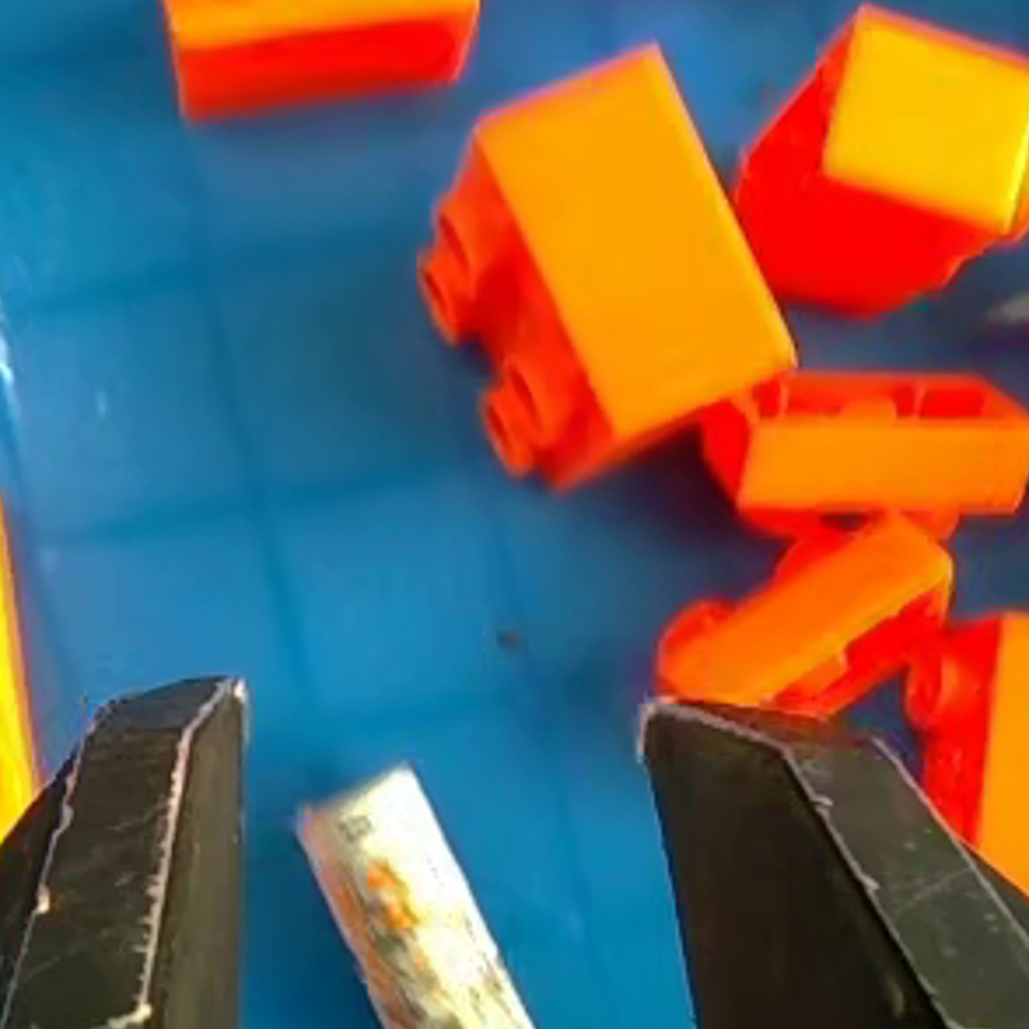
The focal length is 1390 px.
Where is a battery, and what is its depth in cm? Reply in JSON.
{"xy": [386, 869], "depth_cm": 13.5}
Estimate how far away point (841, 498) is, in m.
0.139
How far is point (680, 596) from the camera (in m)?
0.150
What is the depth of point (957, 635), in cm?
14.4
